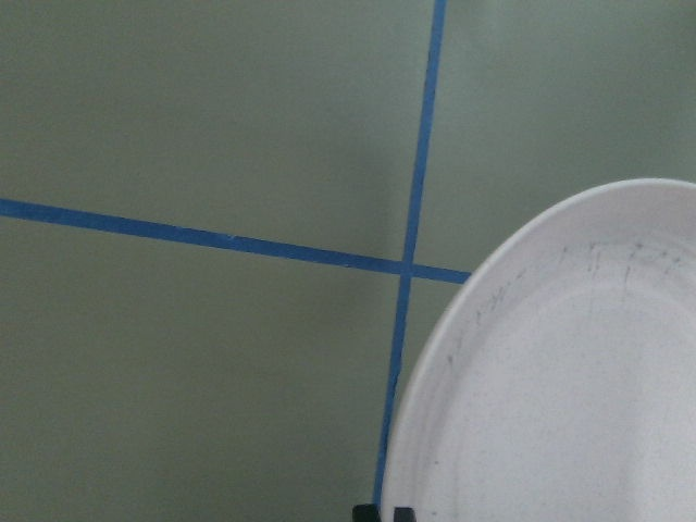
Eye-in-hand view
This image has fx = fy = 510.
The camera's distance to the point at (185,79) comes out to thirty-six centimetres.
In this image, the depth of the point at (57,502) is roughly thirty-two centimetres.
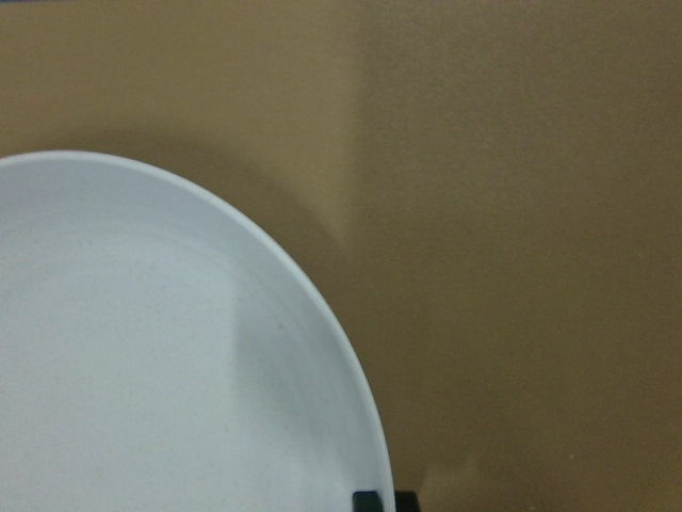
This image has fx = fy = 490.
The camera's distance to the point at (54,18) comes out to nineteen centimetres.
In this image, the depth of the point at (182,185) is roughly sixteen centimetres.
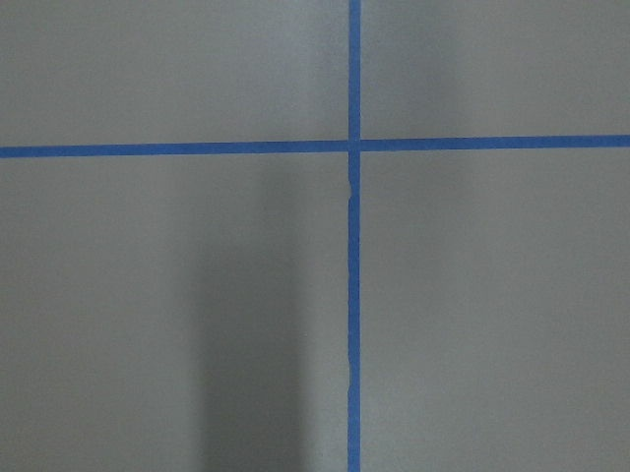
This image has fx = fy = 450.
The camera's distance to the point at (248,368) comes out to thirty-eight centimetres.
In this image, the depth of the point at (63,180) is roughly forty-one centimetres.
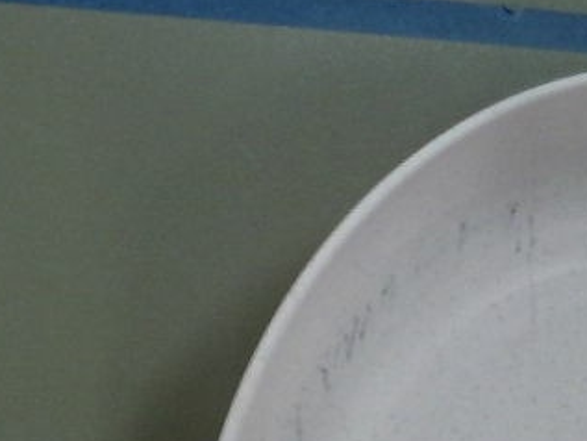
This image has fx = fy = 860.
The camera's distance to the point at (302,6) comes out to twenty centimetres.
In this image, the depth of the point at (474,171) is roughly eighteen centimetres.
